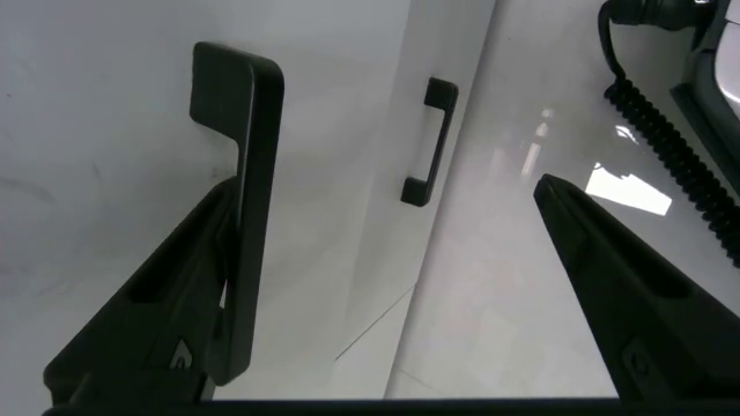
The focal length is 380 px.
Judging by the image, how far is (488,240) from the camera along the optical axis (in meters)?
0.459

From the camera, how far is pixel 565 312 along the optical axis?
44.7 cm

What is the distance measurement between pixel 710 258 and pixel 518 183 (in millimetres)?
195

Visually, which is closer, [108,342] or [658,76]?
[108,342]

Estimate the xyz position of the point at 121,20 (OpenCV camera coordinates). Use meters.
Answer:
(-0.064, -0.050, 0.098)

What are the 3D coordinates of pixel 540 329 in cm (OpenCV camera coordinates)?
(21.2, 14.4, 46.5)

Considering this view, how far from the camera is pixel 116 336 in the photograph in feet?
0.226

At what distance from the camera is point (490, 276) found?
0.470 meters

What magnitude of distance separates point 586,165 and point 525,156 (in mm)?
60

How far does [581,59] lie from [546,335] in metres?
0.316

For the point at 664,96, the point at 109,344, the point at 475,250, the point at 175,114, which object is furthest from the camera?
the point at 475,250

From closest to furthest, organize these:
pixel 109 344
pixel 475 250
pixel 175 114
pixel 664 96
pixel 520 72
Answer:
pixel 109 344 < pixel 175 114 < pixel 664 96 < pixel 520 72 < pixel 475 250

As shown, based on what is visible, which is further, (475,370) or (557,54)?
(475,370)

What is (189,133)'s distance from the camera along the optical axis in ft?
0.410

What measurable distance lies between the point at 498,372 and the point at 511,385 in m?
0.023

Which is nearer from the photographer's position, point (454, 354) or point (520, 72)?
point (520, 72)

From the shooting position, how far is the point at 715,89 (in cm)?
21.5

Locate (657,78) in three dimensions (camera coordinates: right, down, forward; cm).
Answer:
(25.9, -12.1, 33.7)

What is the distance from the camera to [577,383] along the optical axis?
46.1 centimetres

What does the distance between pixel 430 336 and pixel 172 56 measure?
1.621ft

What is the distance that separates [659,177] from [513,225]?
0.478 feet

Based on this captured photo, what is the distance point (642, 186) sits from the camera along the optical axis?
375mm

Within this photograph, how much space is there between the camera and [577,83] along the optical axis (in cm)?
37.3
